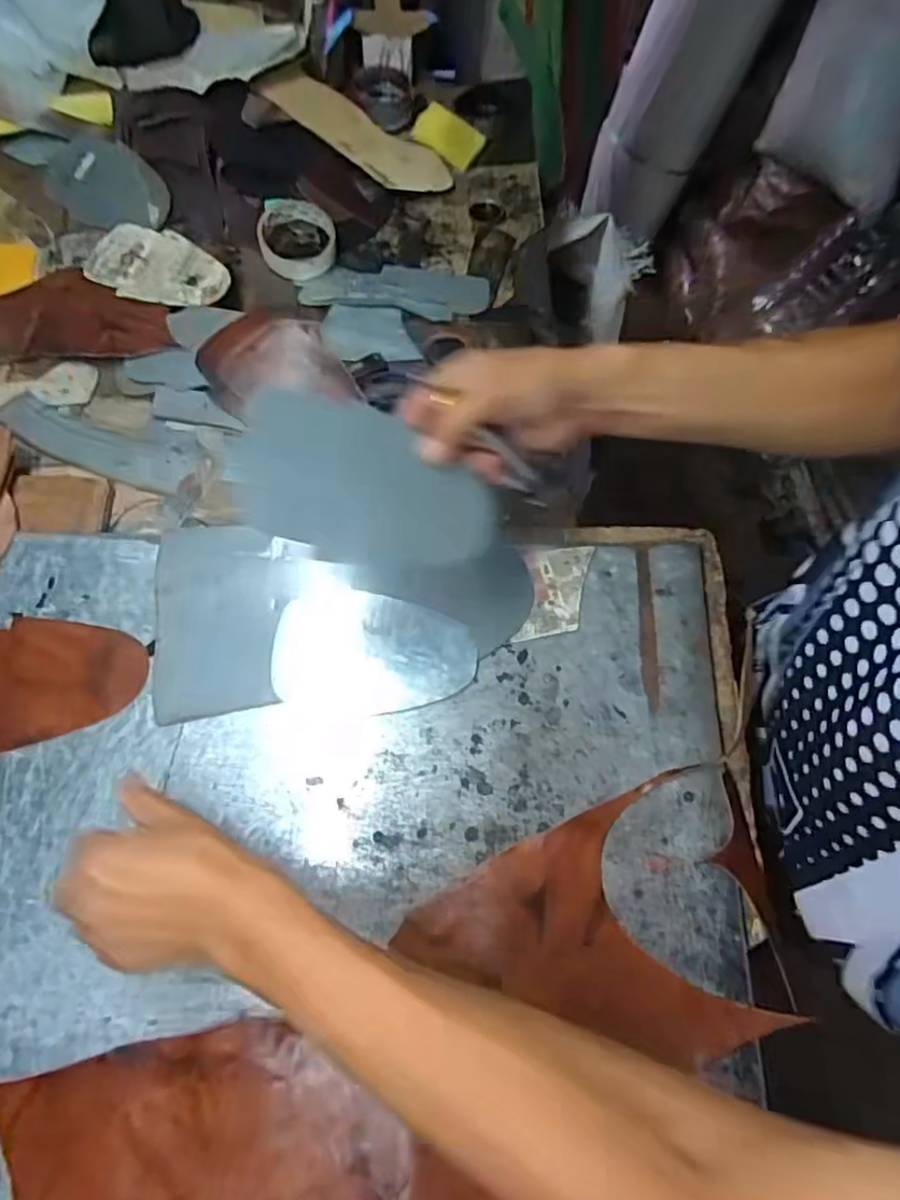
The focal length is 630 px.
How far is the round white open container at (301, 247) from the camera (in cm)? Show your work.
Endpoints: (297, 200), (297, 285)
Physical size ~ 9.7 cm
Size in the image = 285 - 200 = 85 px
Depth = focal length * physical size / size in the image = 630 * 9.7 / 85 = 71.9 cm
